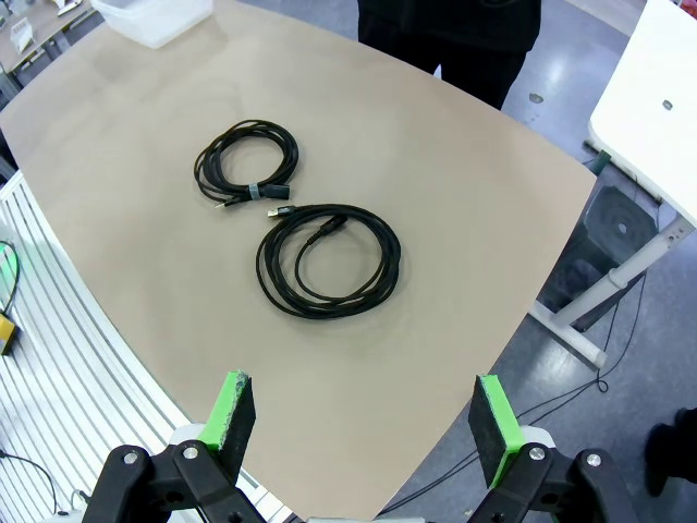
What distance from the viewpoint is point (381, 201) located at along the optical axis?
49.4 centimetres

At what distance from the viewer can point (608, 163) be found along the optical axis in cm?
150.7

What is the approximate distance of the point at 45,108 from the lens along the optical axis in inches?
25.48

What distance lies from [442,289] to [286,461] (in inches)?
10.12

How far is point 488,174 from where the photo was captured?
504 millimetres

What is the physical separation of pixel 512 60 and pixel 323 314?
63.2 centimetres

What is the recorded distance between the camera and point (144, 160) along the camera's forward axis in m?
0.548

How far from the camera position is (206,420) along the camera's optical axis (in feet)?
1.304

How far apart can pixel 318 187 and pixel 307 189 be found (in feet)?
0.047

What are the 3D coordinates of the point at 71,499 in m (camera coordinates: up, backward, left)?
(-0.396, -0.473, 0.480)

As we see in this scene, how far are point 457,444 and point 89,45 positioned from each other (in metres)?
1.519

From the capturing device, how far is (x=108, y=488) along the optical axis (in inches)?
2.82

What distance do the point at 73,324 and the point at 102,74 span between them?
0.528m

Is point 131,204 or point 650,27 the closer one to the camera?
point 131,204

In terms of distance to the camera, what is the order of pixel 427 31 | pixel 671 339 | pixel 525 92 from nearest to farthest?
pixel 427 31 < pixel 671 339 < pixel 525 92

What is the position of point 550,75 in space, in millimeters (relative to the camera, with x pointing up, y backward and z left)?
(1031, -1739, -1067)

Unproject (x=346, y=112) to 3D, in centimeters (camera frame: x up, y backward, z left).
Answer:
(23.3, -55.8, 0.5)

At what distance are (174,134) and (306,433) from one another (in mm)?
485

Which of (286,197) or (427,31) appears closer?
(286,197)

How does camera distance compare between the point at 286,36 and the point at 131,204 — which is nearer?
the point at 131,204

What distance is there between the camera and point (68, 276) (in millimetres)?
639

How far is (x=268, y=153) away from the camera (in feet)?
1.755

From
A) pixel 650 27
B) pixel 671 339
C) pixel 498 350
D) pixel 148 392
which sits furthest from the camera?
pixel 671 339
